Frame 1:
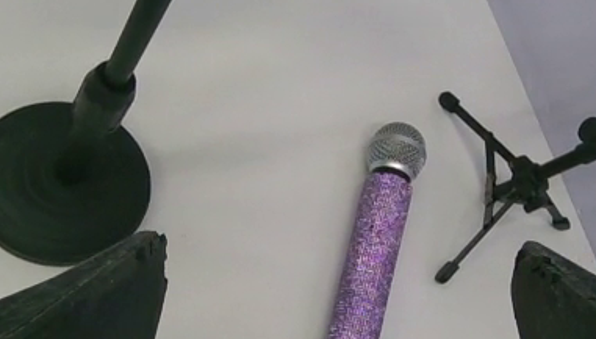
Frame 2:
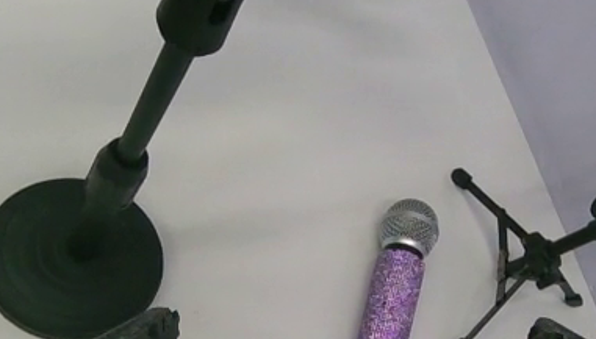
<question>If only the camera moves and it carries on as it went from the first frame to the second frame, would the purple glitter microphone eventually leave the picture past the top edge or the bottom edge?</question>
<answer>the bottom edge</answer>
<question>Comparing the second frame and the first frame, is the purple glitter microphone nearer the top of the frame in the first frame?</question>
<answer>yes</answer>
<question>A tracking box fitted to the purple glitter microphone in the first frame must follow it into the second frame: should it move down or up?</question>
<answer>down</answer>
